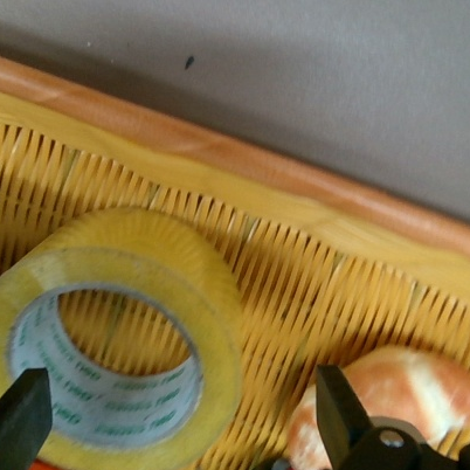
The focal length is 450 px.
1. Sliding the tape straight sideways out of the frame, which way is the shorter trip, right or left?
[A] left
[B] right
[A] left
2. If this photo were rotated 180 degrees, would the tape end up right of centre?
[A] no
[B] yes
[B] yes
